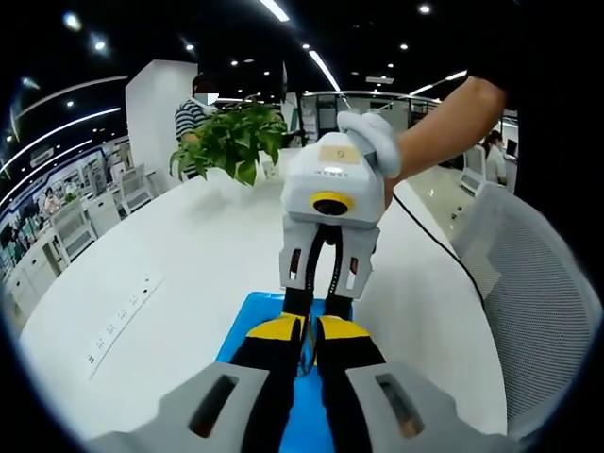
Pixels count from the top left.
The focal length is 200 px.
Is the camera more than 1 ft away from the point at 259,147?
yes
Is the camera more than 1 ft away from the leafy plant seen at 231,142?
yes
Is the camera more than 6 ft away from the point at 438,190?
yes
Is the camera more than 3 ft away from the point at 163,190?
yes
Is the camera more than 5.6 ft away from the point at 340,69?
yes
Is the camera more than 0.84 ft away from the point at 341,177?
no
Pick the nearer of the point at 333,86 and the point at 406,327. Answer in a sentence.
The point at 406,327 is the nearer one.
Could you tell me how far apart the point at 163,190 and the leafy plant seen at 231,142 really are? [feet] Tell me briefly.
Around 8.5 ft.
